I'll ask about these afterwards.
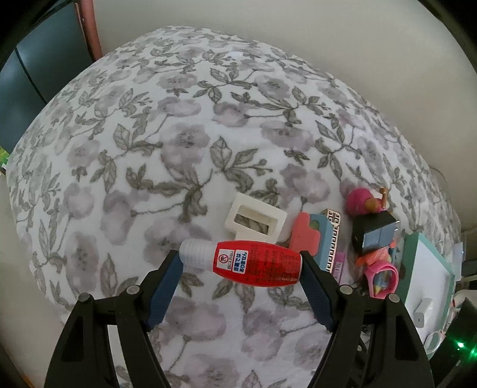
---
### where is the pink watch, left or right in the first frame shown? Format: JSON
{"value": "right"}

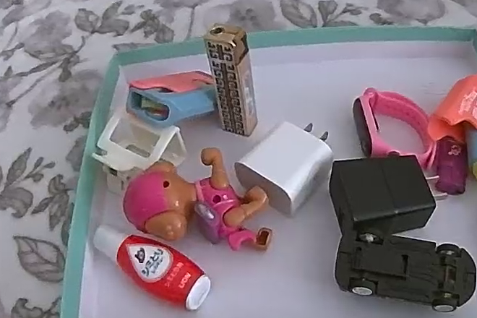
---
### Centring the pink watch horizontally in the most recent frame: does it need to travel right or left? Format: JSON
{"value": "left"}

